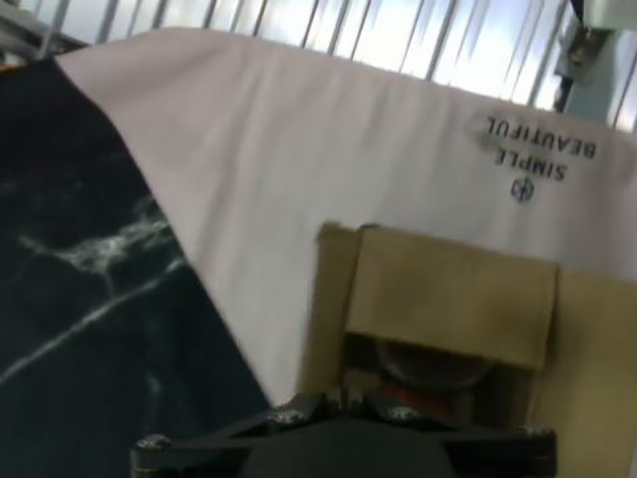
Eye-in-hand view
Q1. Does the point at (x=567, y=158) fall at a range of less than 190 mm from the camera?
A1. No.

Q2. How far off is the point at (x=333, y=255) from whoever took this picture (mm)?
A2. Around 288 mm.

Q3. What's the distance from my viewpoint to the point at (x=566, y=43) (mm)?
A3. Around 437 mm.

